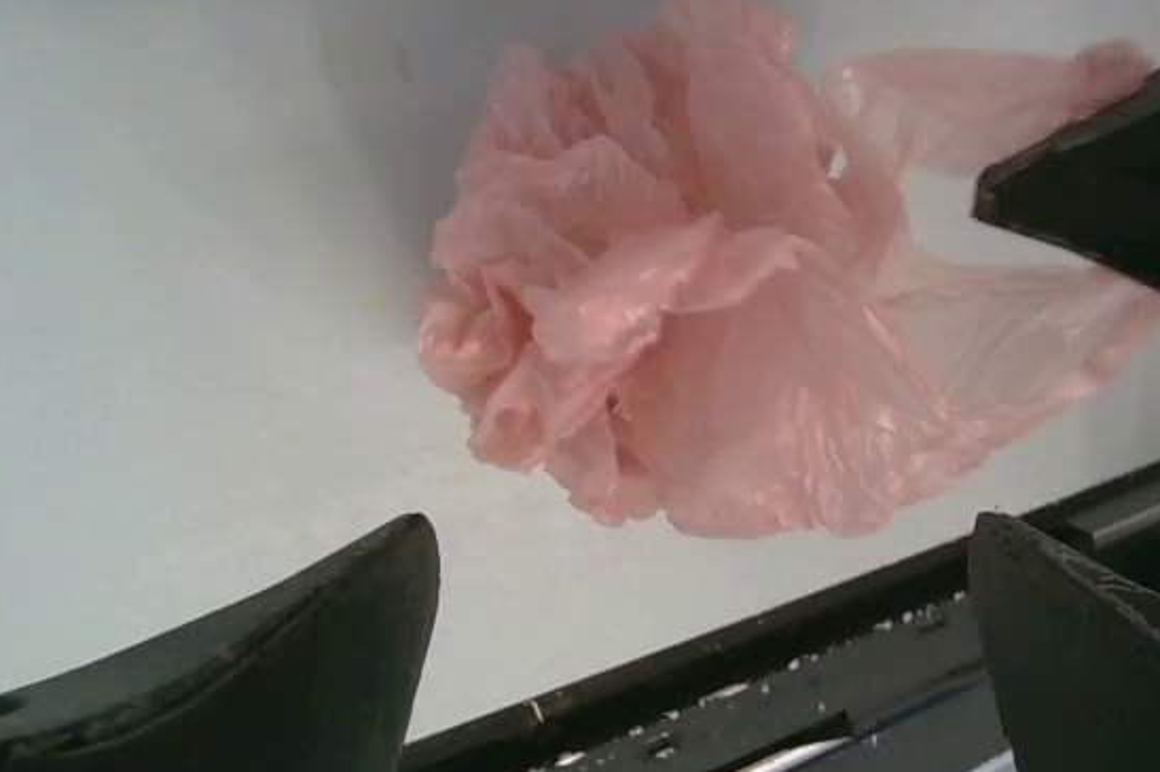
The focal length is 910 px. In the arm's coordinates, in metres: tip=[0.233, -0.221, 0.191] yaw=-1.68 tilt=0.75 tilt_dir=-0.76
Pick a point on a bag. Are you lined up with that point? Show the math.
Bag: pixel (703, 341)
Where the gripper would land if it went straight down: (551, 418)
Gap right in the picture ≈ 0.034 m
Gap up in the picture ≈ 0.016 m
Picture right, in the arm's axes = (cos(yaw), sin(yaw)) = (cos(-1.68), sin(-1.68)) = (-0.109, -0.994)
Picture up, in the arm's axes = (-sin(yaw), cos(yaw)) = (0.994, -0.109)
Move = gap right × picture right + gap up × picture up = 0.034 × (-0.109, -0.994) + 0.016 × (0.994, -0.109) = (0.012, -0.036) m
Goal = tip + move = (0.233, -0.221) + (0.012, -0.036) = (0.245, -0.257) m
Distance to move = √(0.012² + (-0.036)²) = 0.038 m
Lined up (within 0.02 m)? 0.038 ≥ 0.02, so no
